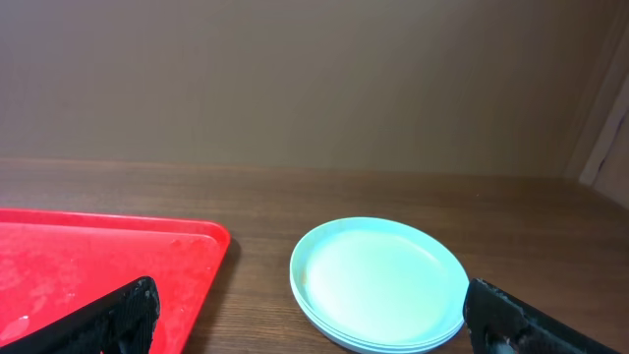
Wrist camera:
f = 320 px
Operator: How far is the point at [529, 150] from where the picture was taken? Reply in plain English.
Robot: The point at [529, 150] sits about 24.7 in away.
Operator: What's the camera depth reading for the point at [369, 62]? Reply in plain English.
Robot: I'd say 21.9 in.
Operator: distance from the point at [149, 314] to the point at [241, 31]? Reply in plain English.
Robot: It's about 21.0 in.
